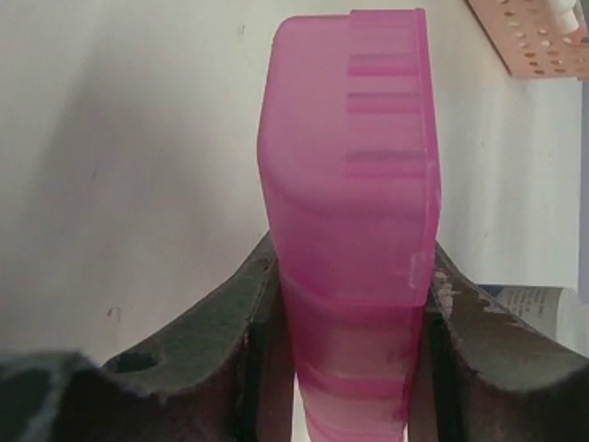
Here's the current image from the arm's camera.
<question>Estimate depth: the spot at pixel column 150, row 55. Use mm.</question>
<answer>155</answer>
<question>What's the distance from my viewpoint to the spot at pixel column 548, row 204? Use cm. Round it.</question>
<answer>56</answer>
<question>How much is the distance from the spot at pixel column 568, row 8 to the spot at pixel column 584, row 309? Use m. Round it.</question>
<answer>0.18</answer>
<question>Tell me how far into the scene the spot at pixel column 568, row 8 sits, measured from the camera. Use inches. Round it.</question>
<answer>14</answer>
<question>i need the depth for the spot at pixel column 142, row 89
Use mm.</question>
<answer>153</answer>
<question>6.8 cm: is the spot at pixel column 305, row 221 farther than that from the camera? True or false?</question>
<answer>true</answer>
